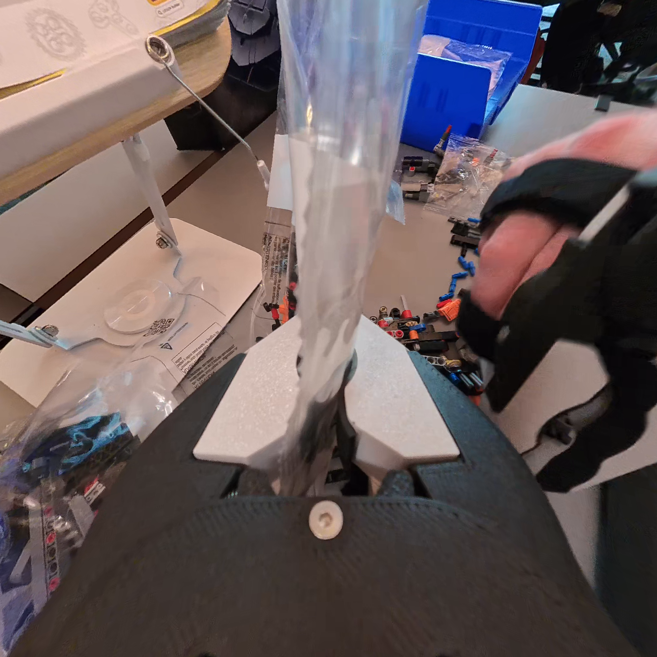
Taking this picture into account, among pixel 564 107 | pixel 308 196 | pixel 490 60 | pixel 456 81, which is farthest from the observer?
pixel 564 107

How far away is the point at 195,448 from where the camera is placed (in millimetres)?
65

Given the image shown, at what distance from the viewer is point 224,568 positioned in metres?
0.043

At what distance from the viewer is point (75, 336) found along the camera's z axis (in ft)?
0.849

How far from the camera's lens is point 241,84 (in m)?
0.383

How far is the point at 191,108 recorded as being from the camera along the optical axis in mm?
358

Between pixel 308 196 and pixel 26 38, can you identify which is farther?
pixel 26 38

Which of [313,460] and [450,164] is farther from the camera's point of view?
[450,164]

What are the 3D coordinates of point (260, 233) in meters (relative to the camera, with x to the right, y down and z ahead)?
(-0.081, -0.113, 0.327)

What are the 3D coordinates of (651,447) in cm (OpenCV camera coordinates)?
(13.0, 4.8, 11.1)

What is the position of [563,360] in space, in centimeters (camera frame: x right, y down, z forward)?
(8.5, 1.2, 9.9)

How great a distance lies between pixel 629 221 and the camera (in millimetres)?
79

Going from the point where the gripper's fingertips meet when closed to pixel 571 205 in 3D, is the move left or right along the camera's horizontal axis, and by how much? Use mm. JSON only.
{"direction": "right", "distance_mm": 85}

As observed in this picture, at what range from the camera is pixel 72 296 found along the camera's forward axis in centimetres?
28.2

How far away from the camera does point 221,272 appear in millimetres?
296

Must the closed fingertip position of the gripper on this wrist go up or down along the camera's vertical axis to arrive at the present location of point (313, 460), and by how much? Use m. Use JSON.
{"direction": "down", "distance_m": 0.056}

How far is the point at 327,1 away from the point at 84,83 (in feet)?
0.433

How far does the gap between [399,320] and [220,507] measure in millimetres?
208

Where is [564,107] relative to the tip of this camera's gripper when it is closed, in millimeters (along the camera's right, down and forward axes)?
(378, -339, 291)

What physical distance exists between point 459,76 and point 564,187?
321 millimetres

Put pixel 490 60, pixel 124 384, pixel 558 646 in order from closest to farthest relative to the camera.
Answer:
1. pixel 558 646
2. pixel 124 384
3. pixel 490 60

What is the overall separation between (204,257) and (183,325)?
8.6 centimetres

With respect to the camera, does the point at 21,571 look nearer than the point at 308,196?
No

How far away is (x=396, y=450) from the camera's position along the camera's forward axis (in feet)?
0.212

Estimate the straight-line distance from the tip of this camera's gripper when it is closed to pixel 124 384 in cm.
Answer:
20.6

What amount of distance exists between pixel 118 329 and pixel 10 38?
0.643 ft

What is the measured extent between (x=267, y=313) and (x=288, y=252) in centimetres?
13.6
